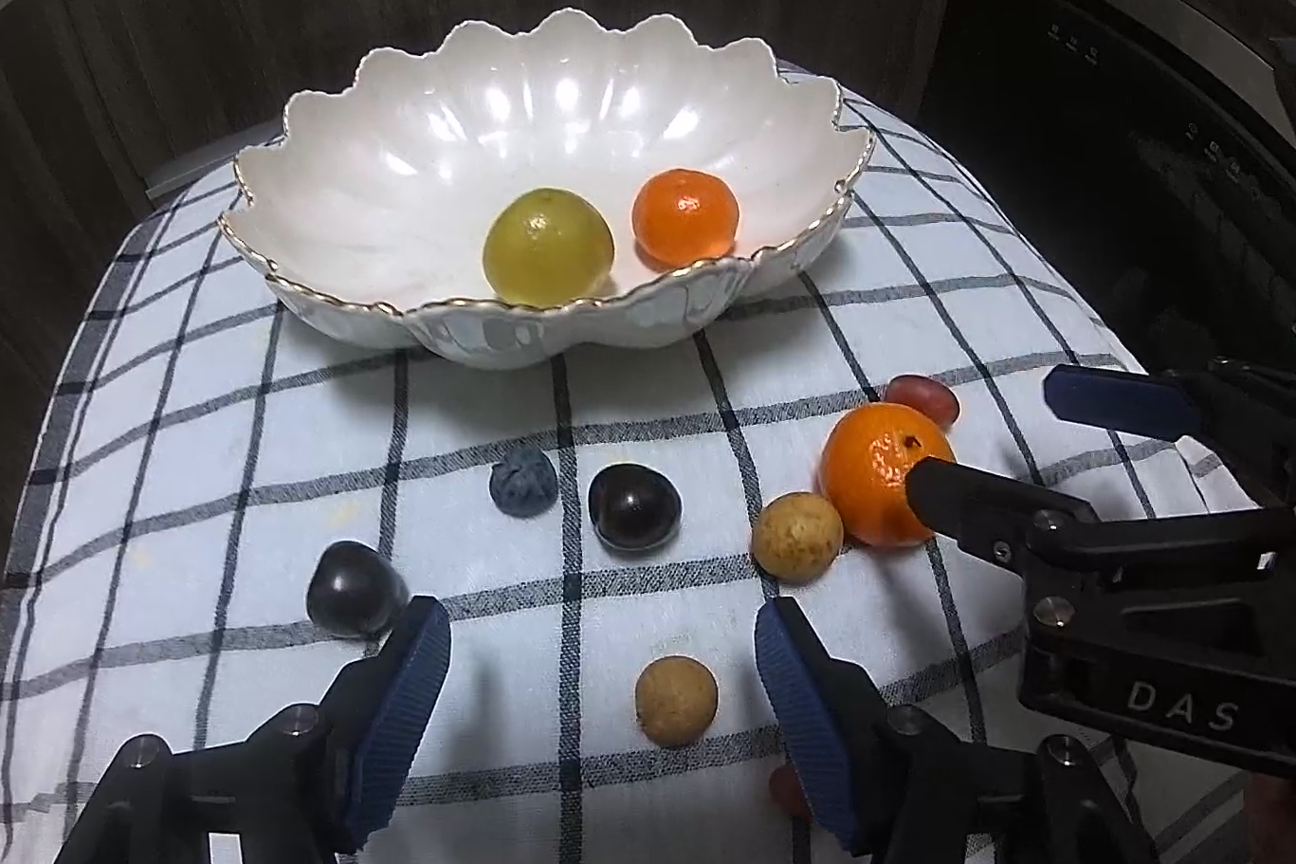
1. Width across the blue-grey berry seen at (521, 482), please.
2.2 centimeters.
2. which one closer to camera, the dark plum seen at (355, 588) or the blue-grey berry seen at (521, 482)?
The dark plum.
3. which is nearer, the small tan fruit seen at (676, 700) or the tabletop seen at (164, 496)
The small tan fruit.
